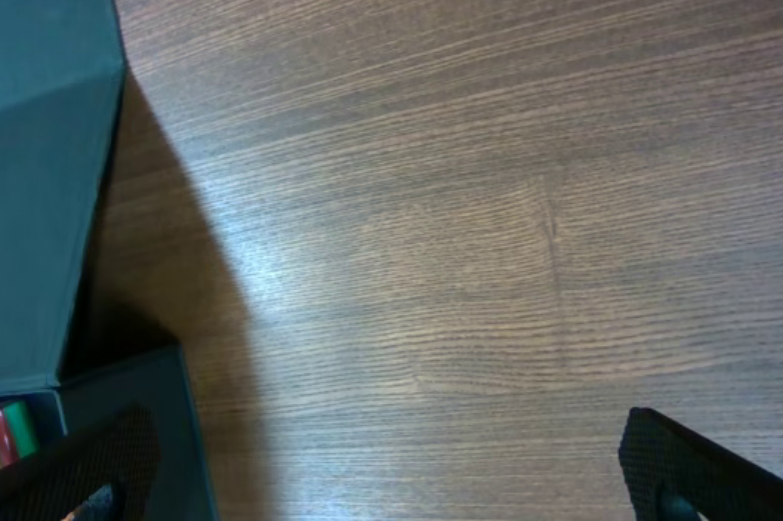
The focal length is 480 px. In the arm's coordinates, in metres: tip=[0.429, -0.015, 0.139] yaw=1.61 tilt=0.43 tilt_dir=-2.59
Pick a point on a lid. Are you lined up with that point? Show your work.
Lid: at (21, 45)
Going straight down, the gripper lands at: (457, 304)
Offset right in the image ≈ -0.270 m
Offset up in the image ≈ 0.149 m
Image right, in the arm's axes = (cos(yaw), sin(yaw)) = (cos(1.61), sin(1.61)) = (-0.039, 0.999)
Image up, in the arm's axes = (-sin(yaw), cos(yaw)) = (-0.999, -0.039)
Move = offset right × image right + offset up × image up = -0.270 × (-0.039, 0.999) + 0.149 × (-0.999, -0.039) = (-0.138, -0.276) m
New position = tip + move = (0.429, -0.015) + (-0.138, -0.276) = (0.291, -0.291) m
Distance to move = √((-0.138)² + (-0.276)²) = 0.309 m
Lined up (within 0.02 m)? 0.309 ≥ 0.02, so no
